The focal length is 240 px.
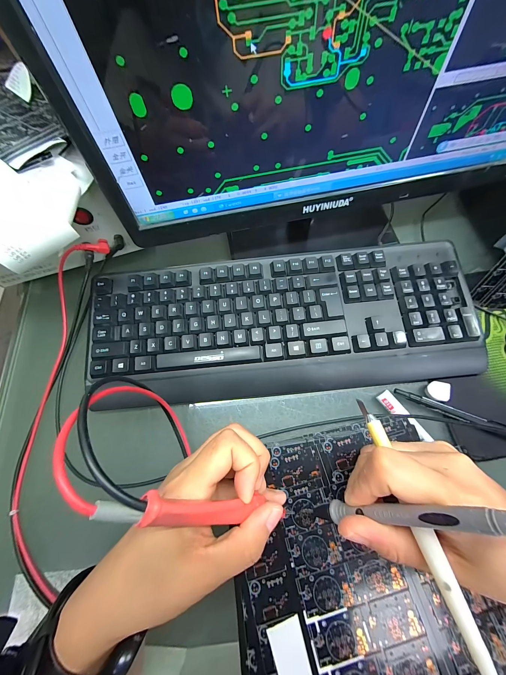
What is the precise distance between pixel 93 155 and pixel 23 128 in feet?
0.208

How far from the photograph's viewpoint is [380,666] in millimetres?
156

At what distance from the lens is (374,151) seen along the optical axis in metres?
0.238

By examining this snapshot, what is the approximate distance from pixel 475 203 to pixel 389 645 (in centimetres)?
49.2

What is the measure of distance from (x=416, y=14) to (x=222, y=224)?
0.204 meters

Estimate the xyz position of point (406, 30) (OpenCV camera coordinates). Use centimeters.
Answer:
(10.8, -21.6, 17.1)

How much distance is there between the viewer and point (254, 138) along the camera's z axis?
1.349ft

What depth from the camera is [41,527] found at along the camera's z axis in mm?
239

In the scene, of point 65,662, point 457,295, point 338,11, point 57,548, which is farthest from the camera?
point 457,295

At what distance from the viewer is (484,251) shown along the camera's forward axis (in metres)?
0.339

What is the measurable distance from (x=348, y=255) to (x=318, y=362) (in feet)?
0.433

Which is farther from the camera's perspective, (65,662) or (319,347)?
(319,347)

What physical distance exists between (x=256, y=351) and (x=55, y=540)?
27.2 centimetres

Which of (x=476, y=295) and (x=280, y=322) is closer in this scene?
(x=280, y=322)

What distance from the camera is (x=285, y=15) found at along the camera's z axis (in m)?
0.157

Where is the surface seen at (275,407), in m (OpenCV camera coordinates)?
(0.025, 0.079, 0.272)

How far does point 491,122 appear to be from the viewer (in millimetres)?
232

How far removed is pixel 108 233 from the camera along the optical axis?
30.7 cm

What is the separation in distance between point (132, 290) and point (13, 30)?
0.626 feet

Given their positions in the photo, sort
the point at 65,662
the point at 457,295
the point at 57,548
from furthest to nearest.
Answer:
1. the point at 457,295
2. the point at 57,548
3. the point at 65,662

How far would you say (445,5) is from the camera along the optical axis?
16.5 centimetres

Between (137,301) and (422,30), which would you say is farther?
(137,301)

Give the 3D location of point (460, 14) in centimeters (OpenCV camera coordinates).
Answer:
(14.3, -22.4, 16.8)
